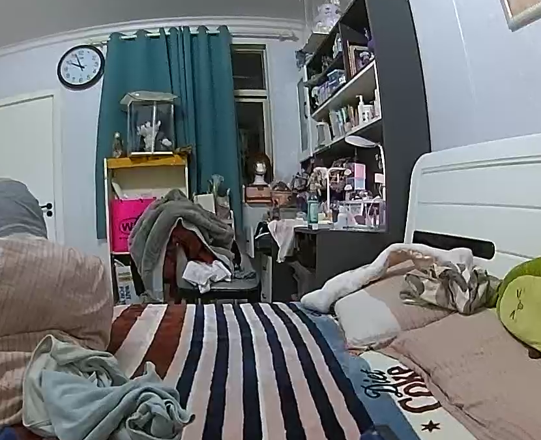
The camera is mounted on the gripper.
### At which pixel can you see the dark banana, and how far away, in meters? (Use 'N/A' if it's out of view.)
N/A

### What's the 3D distance point column 249, row 117 to the crumpled grey-blue small garment at column 108, row 407? No need to be exact. (Use 'N/A' if it's out of view.)
3.1 m

